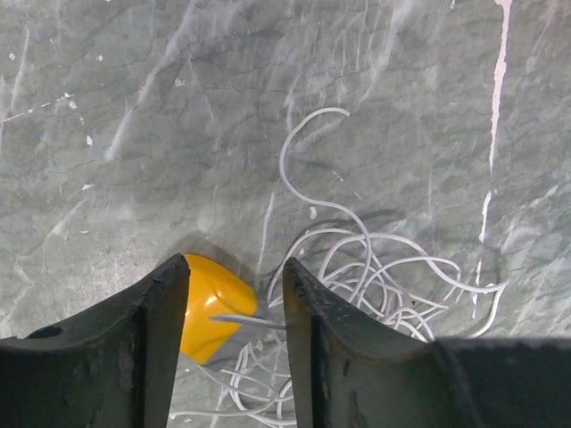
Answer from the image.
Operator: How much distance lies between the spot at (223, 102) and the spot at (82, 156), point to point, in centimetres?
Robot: 6.7 cm.
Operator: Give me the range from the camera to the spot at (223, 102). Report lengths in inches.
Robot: 6.7 in.
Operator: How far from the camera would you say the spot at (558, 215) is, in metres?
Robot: 0.240 m.
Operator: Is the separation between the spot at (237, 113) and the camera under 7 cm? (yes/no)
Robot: No.
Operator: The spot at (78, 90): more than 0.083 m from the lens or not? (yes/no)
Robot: Yes.
